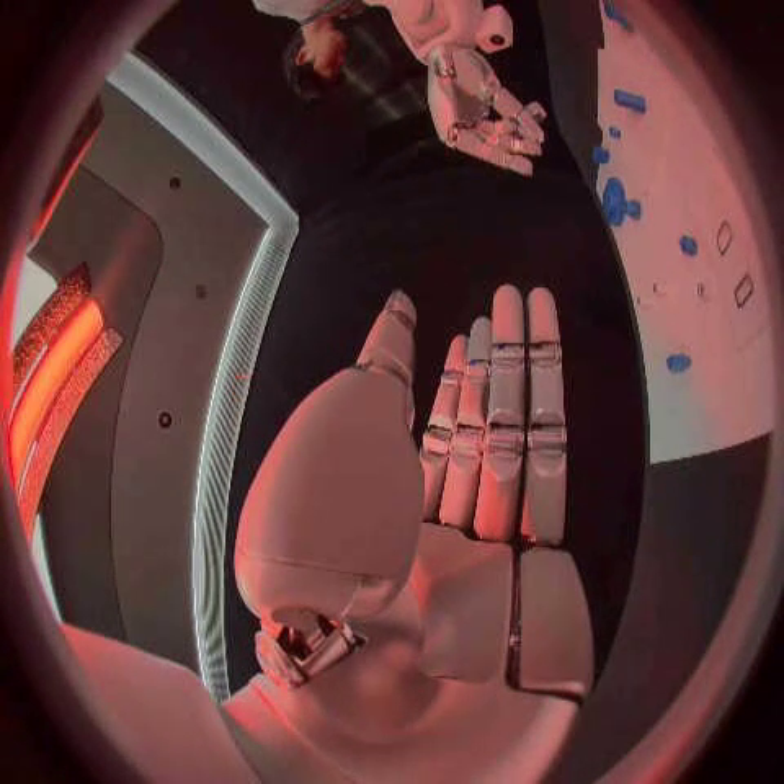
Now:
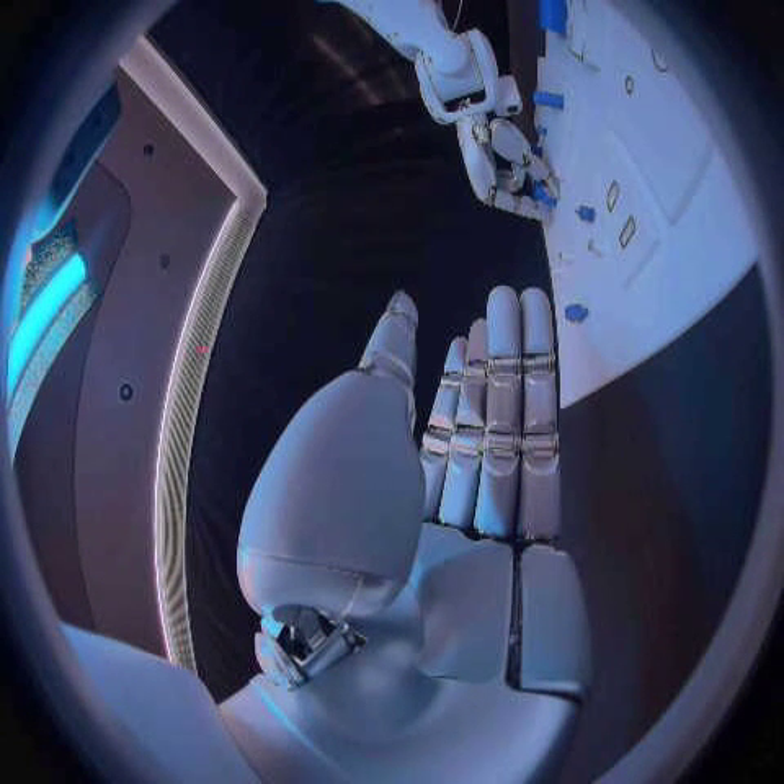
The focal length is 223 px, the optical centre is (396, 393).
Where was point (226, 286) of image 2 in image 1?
[262, 315]
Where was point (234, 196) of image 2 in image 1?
[266, 224]
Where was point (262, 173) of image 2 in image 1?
[292, 199]
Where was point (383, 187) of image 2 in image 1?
[420, 202]
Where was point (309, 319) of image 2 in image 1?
[351, 349]
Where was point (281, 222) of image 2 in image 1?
[315, 247]
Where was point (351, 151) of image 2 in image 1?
[382, 168]
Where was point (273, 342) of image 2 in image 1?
[314, 373]
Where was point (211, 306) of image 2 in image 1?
[248, 335]
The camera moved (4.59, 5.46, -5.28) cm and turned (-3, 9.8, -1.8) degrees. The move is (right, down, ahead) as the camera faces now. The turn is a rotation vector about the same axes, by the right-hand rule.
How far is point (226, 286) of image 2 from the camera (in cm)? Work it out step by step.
In image 1: (262, 315)
Lens distortion: too large to triangulate
Depth by eye ≈ 112.7 cm
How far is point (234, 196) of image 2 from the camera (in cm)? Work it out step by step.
In image 1: (266, 224)
Lens distortion: too large to triangulate
Depth by eye ≈ 110.0 cm
